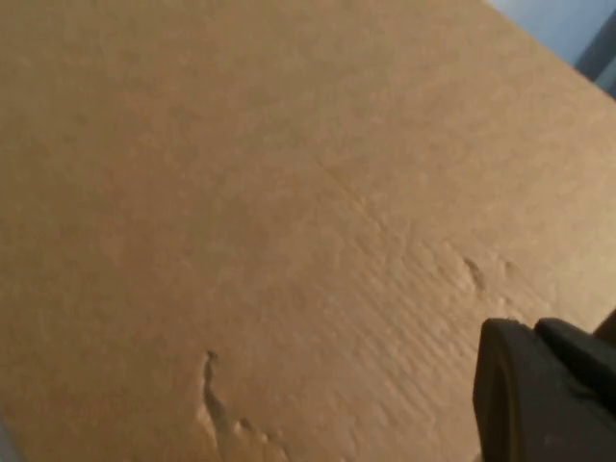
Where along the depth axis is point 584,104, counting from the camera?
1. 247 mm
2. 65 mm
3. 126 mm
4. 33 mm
1
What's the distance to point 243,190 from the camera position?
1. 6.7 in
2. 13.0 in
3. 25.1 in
1
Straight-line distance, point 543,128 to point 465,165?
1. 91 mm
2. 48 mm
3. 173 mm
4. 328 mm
2
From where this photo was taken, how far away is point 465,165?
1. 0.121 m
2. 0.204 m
2
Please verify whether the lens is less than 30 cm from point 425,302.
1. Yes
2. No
1
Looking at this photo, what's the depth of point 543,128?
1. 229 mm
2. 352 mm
1
